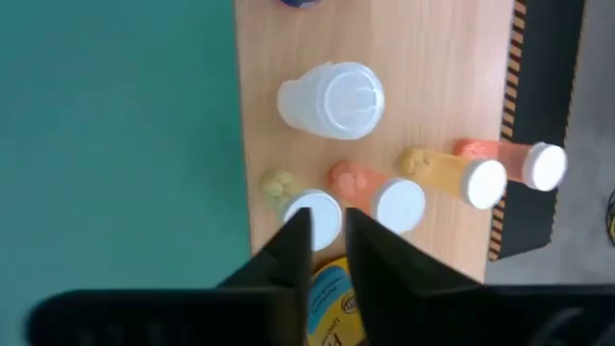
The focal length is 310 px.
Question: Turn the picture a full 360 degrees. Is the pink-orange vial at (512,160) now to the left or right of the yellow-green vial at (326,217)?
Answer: right

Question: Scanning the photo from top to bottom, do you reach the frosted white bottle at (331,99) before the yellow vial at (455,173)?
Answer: yes

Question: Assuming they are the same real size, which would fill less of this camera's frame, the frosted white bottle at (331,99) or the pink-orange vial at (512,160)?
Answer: the pink-orange vial

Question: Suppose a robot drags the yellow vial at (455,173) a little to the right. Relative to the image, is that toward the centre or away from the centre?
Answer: away from the centre

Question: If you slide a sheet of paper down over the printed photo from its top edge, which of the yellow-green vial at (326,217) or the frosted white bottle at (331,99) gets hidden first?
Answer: the frosted white bottle

